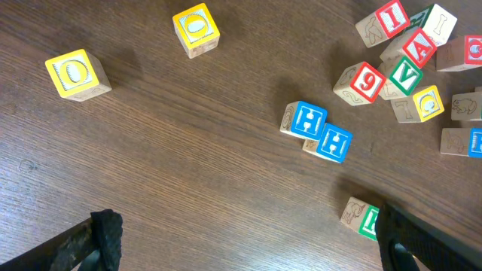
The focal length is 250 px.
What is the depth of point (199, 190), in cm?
23.9
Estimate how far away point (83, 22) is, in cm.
21.6
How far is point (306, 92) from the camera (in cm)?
25.6
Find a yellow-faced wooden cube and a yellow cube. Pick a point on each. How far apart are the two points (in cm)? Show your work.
Yellow-faced wooden cube: at (194, 25), depth ~ 20.4 cm
Yellow cube: at (76, 71), depth ~ 18.9 cm
Difference in the image plane ~ 9.9 cm
Depth difference = 20.4 - 18.9 = 1.5 cm
Straight-line distance = sqrt(difference in the image plane**2 + depth difference**2) = sqrt(9.9**2 + 1.5**2) = 10.0 cm
